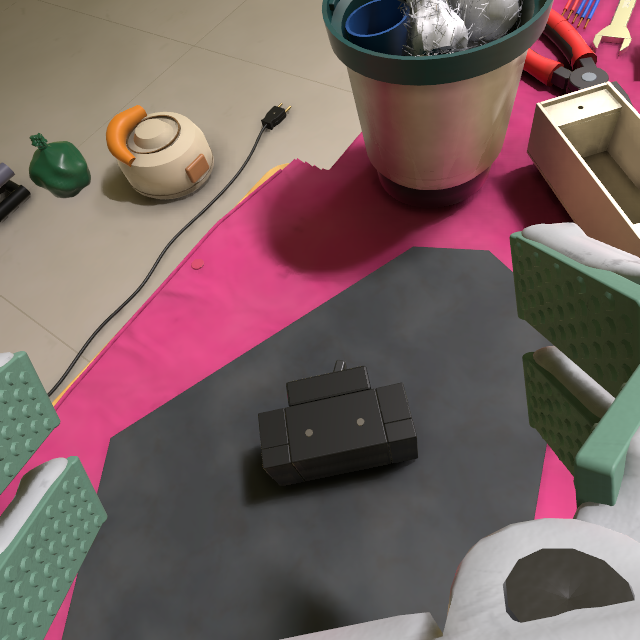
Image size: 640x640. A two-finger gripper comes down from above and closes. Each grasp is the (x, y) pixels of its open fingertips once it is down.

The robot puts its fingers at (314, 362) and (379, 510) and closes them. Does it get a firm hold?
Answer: Yes

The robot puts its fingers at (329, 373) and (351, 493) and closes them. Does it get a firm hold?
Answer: Yes

